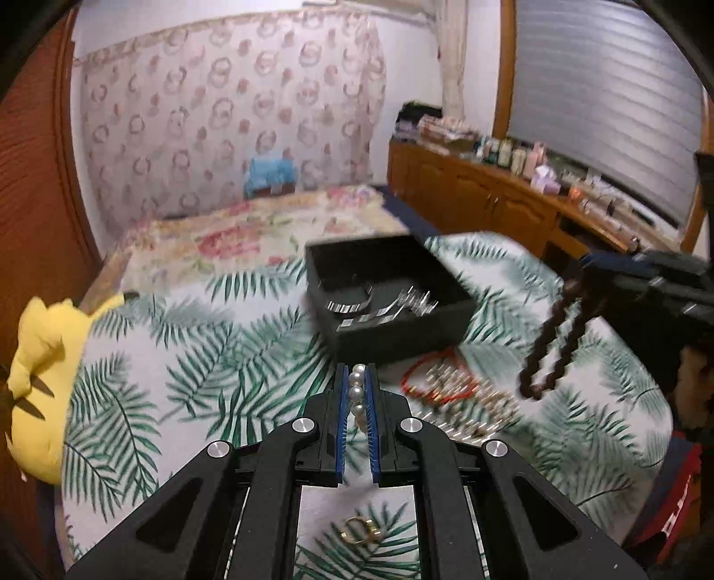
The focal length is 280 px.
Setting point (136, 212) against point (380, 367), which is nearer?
point (380, 367)

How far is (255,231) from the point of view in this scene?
41.55 inches

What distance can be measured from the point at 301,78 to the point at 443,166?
119.9 centimetres

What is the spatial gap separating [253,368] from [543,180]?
4.811ft

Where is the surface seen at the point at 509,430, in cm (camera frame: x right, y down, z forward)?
(12.9, 10.7, 18.7)

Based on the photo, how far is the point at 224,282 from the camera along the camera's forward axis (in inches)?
12.38

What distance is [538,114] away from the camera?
3.803ft

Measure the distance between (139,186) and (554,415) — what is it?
232.5cm

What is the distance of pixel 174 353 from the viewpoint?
0.745 feet

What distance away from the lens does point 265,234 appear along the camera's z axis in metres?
1.039

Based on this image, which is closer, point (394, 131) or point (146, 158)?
point (146, 158)

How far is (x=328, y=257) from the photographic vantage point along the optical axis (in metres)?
0.290

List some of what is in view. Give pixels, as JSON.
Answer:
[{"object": "blurred gold-toned chain", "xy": [472, 406]}, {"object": "pearl strand", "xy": [357, 393]}]

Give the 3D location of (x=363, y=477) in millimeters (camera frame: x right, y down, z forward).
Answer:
(5, 120, 163)

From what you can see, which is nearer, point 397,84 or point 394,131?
point 397,84

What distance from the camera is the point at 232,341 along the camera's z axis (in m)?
0.247

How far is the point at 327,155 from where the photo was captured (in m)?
1.881

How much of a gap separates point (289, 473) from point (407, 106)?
2347 mm
